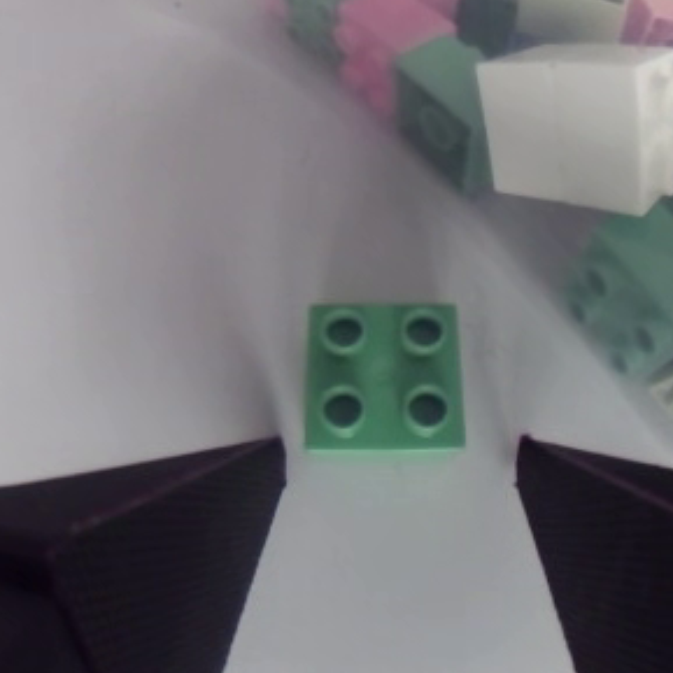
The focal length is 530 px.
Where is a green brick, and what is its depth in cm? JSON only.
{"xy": [385, 399], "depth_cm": 10.0}
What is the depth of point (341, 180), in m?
0.15
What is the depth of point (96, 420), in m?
0.11
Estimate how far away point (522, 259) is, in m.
0.14
